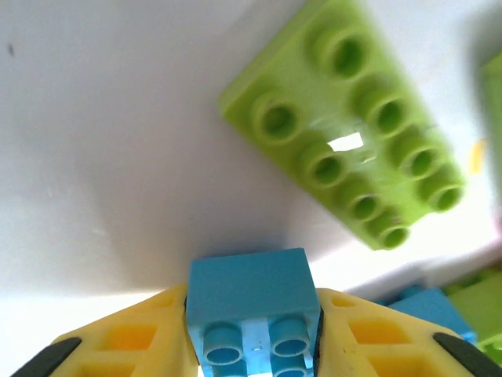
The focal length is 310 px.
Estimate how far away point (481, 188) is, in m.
0.10
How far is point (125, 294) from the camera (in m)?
0.09
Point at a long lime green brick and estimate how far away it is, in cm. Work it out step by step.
Position in the image: (325, 82)
Opposite edges: (303, 186), (403, 78)
Size in pixels = √((403 − 303)² + (186 − 78)²) = 147 px
Actual size ≈ 3.0 cm
Depth = focal length × actual size / size in pixels = 310 × 3.0 / 147 = 6.3 cm
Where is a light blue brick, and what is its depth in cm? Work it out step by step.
Position in the image: (253, 308)
Opposite edges: (186, 313), (319, 311)
Size in pixels = √((319 − 186)² + (313 − 311)²) = 133 px
Actual size ≈ 3.1 cm
Depth = focal length × actual size / size in pixels = 310 × 3.1 / 133 = 7.2 cm
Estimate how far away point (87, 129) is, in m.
0.06
